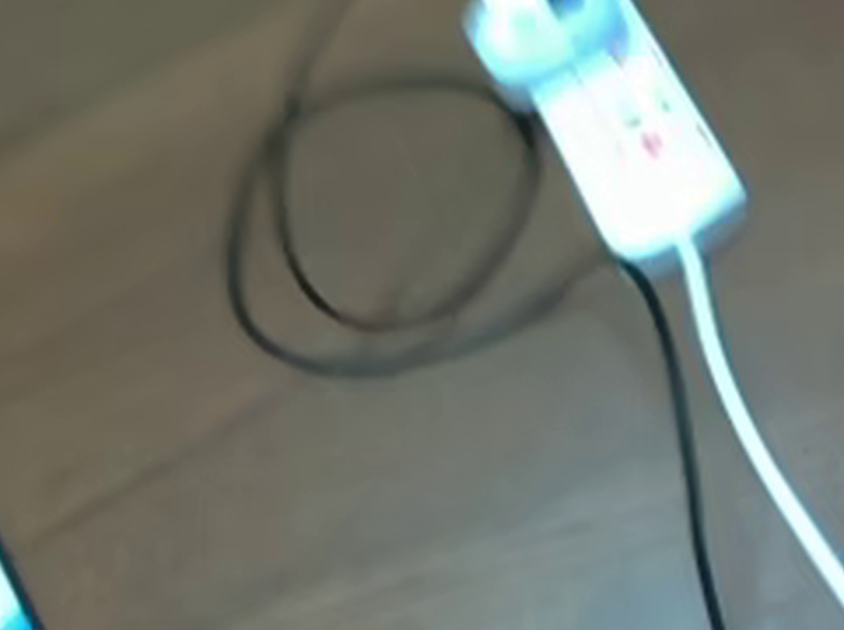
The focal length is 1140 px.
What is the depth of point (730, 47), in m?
0.565
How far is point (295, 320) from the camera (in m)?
0.606
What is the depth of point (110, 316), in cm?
66.0
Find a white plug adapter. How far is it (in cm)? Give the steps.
Position in the image: (569, 43)
Endpoints: (545, 124), (662, 53)
Size in the image = √((662 - 545)² + (124 - 53)²) = 137 px
Physical size ≈ 6.5 cm
Distance = focal length × physical size / size in the image = 1140 × 6.5 / 137 = 54.1 cm
